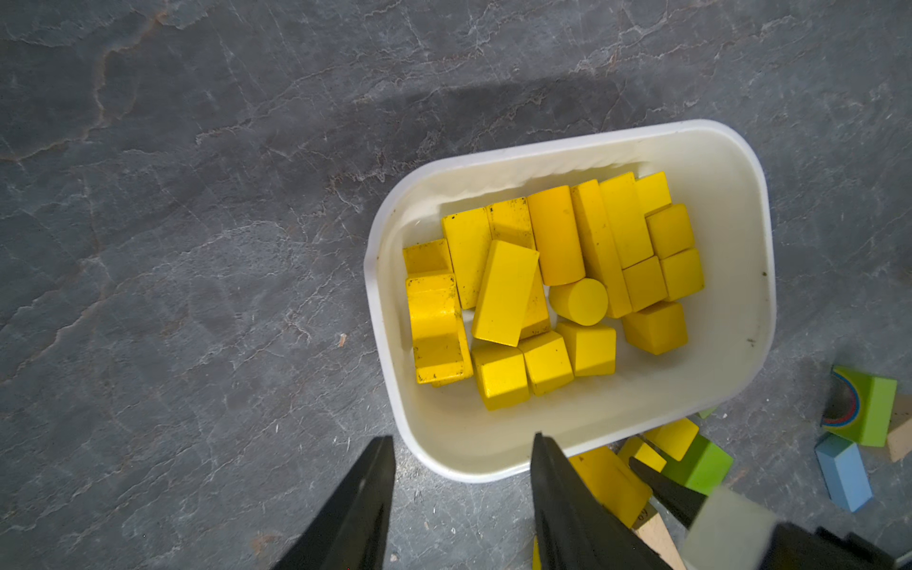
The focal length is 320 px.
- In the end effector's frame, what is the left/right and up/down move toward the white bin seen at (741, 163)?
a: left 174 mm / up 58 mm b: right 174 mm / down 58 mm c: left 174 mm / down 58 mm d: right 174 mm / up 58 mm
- d: right 174 mm / up 58 mm
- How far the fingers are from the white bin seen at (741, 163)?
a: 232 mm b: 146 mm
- a: 232 mm
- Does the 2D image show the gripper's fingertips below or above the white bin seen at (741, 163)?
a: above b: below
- b: below
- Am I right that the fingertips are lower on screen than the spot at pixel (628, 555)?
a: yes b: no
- b: no
